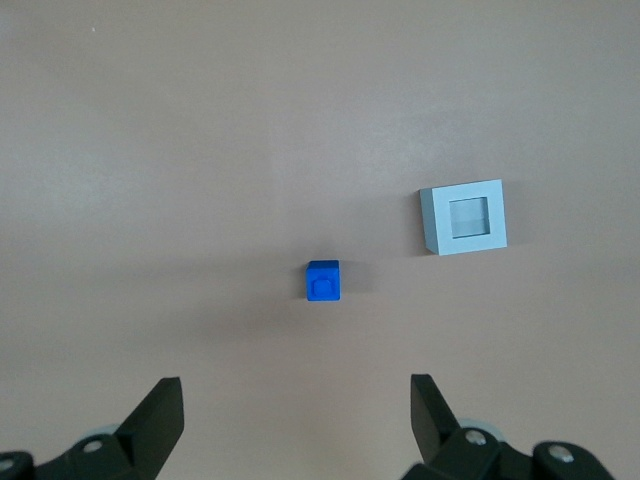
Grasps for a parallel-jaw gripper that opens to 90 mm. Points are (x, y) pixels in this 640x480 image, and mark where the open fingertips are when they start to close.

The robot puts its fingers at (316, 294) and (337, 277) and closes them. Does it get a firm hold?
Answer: No

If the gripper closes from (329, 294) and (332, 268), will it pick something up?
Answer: No

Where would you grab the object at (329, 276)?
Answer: [[301, 281], [346, 280]]

